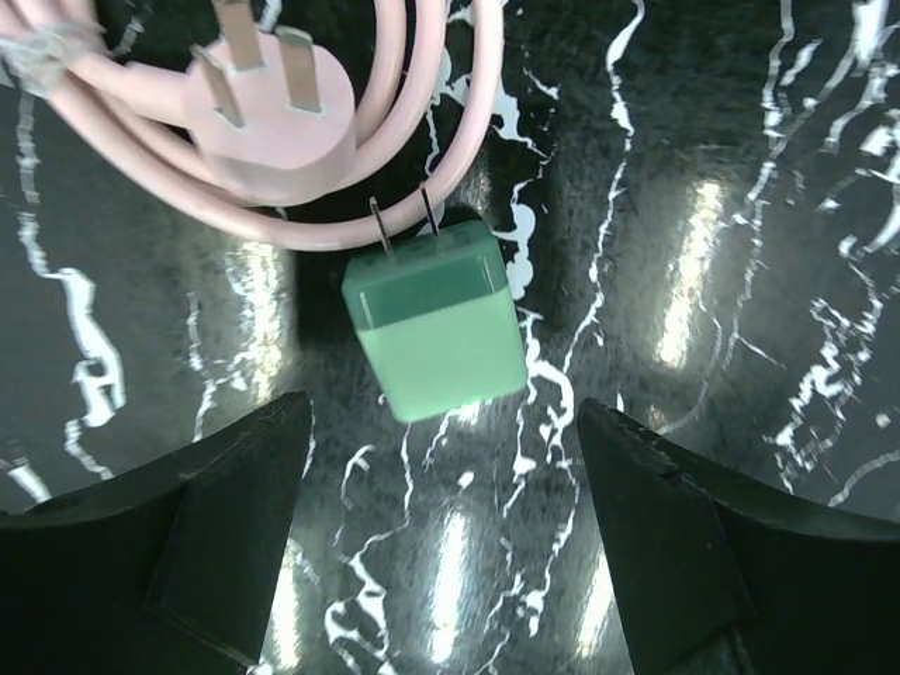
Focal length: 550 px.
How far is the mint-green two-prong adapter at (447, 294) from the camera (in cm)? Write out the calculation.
True size ~ 4.0 cm
Edge pixels: (353, 323), (507, 277)
Size in the image = sqrt((507 - 353)**2 + (323 - 277)**2) = 161 px
Depth = focal length * true size / size in the image = 550 * 4.0 / 161 = 13.7 cm
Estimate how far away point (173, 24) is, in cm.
13.0
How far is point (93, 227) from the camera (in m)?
0.148
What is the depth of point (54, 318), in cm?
15.8
